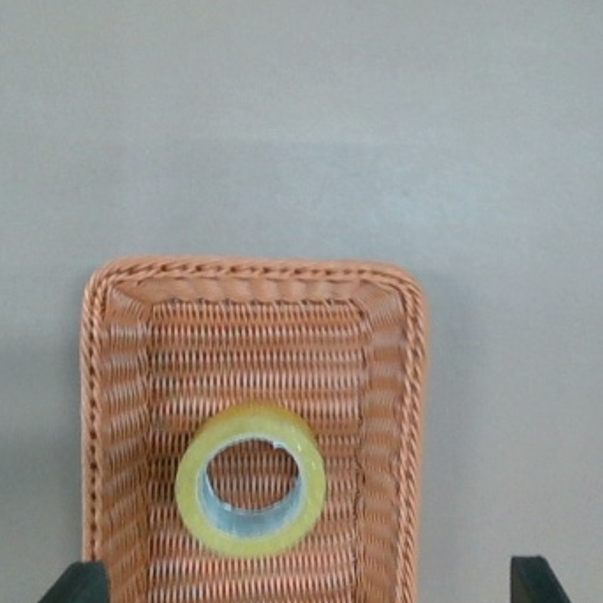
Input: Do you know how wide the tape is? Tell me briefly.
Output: About 109 mm, judging by the image.
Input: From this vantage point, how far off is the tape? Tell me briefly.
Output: Somewhere near 523 mm.
